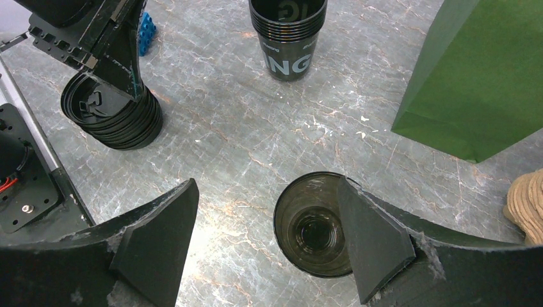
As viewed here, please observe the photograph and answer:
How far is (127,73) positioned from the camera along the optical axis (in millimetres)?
285

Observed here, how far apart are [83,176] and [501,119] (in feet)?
1.594

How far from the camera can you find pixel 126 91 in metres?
0.294

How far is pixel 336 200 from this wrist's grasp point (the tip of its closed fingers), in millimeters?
161

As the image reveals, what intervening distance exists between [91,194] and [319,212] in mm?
290

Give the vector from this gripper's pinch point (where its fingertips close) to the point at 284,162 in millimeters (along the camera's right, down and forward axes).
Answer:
(20, -7, 207)

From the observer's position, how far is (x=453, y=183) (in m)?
0.332

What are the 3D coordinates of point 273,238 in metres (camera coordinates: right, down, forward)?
(0.003, 0.097, 0.319)

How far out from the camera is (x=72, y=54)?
0.712ft

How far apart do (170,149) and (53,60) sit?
0.280m

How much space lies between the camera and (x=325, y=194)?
286 millimetres

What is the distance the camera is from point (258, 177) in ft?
1.148

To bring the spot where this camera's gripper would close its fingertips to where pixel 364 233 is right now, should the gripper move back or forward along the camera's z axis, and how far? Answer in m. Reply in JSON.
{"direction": "back", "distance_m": 0.043}

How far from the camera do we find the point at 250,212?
1.093 ft

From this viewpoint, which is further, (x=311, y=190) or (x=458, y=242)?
(x=311, y=190)

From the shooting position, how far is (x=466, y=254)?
0.170 feet

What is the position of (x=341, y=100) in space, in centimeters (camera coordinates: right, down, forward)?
(10.0, -7.6, 38.8)

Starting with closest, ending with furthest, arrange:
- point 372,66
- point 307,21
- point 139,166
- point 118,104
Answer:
1. point 307,21
2. point 118,104
3. point 139,166
4. point 372,66

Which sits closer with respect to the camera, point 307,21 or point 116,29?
point 116,29

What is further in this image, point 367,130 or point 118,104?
point 367,130

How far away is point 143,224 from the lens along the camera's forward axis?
3.37 inches

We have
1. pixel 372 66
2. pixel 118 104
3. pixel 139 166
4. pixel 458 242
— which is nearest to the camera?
pixel 458 242

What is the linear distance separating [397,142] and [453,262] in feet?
1.083

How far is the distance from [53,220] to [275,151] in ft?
0.958

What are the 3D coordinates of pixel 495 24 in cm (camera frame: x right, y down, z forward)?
(16.2, -9.3, 19.7)

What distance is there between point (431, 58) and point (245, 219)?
0.270 m

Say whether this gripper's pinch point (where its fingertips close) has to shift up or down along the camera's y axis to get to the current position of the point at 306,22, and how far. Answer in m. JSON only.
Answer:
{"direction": "up", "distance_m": 0.158}
